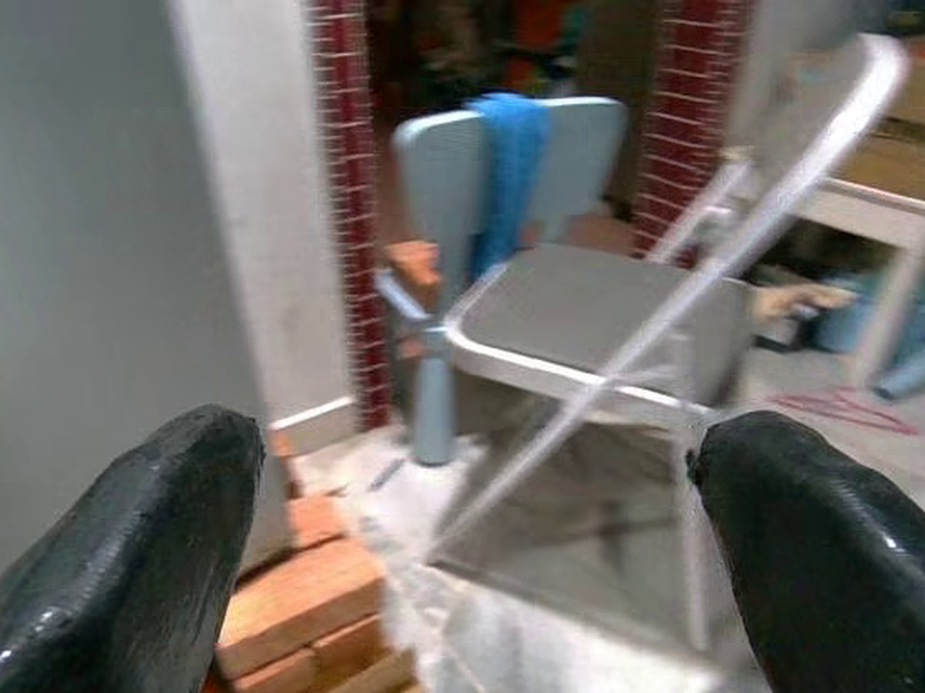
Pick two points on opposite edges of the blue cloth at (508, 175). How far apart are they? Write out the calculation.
Real size: about 23.8 cm
Edges: (508, 94), (509, 255)
Apparent size = sqrt((509 - 508)^2 + (255 - 94)^2) = 161 px
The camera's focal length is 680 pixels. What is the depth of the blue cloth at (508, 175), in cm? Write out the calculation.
Distance from the camera = focal length * real size / apparent size = 680 * 23.8 / 161 = 100.5 cm
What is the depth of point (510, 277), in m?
1.033
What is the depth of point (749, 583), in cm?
8.7
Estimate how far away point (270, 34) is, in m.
0.975
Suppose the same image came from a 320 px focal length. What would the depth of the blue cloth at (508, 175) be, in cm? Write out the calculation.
Distance from the camera = focal length * real size / apparent size = 320 * 23.8 / 161 = 47.3 cm
